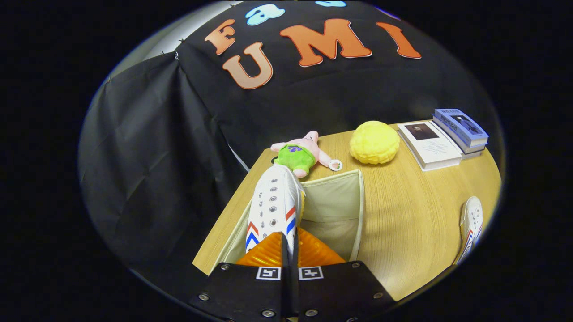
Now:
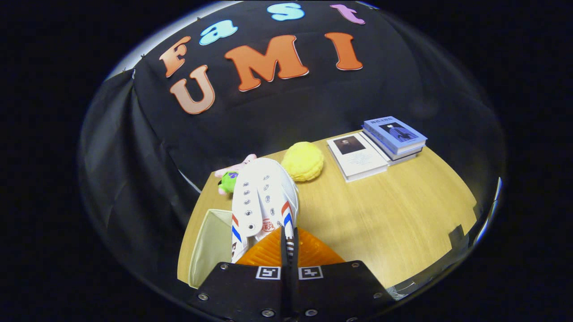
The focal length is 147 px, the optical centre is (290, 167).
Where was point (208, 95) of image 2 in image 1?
[266, 71]
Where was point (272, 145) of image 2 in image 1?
[337, 124]
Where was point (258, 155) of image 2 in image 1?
[320, 133]
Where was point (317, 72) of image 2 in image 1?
[379, 56]
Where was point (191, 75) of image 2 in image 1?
[245, 51]
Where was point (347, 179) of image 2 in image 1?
[423, 167]
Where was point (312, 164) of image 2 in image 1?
[388, 145]
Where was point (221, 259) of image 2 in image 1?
hidden
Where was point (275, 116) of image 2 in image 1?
[341, 95]
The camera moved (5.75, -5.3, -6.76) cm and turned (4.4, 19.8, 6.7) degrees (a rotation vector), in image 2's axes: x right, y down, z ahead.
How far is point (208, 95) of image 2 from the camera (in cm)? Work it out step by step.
In image 1: (266, 71)
Lens distortion: too large to triangulate
Depth by eye ≈ 60.0 cm
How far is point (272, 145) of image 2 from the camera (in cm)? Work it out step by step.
In image 1: (337, 124)
Lens distortion: too large to triangulate
Depth by eye ≈ 82.7 cm
